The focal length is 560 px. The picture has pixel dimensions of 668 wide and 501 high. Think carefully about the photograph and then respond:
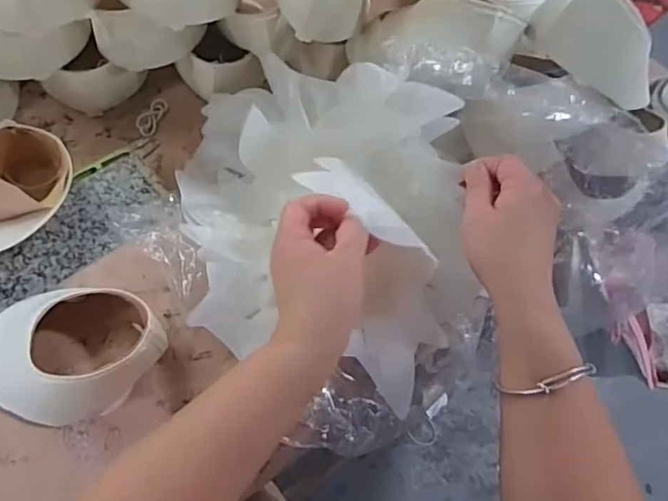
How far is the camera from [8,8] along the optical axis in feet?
1.417

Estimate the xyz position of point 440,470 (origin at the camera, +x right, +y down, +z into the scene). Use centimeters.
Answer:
(21.3, 44.6, 112.0)

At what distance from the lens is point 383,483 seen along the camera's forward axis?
3.578 ft

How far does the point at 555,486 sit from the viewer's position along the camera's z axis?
36.6 cm

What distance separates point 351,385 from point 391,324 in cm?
5.9

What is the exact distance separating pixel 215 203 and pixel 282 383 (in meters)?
0.220

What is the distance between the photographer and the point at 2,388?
395 mm

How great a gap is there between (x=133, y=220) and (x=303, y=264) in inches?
6.93

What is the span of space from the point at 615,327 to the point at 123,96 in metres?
0.571

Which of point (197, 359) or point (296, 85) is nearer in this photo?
point (197, 359)

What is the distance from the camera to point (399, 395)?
0.409 m

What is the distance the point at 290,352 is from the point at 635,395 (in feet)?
3.518

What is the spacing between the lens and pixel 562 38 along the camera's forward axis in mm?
442

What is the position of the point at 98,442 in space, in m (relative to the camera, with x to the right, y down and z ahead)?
(-0.175, 0.143, 0.395)

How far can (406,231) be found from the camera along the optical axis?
1.382 feet

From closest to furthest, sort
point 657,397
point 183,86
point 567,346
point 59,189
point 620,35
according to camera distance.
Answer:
1. point 567,346
2. point 620,35
3. point 59,189
4. point 183,86
5. point 657,397

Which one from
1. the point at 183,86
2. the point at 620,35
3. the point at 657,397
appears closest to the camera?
the point at 620,35

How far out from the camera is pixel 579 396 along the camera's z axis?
0.379 metres

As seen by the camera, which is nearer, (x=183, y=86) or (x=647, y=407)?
(x=183, y=86)

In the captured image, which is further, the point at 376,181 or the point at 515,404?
the point at 376,181

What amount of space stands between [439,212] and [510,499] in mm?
224

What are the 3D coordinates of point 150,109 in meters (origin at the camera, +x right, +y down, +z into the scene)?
(-0.192, -0.147, 0.576)

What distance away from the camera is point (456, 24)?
43.3 centimetres
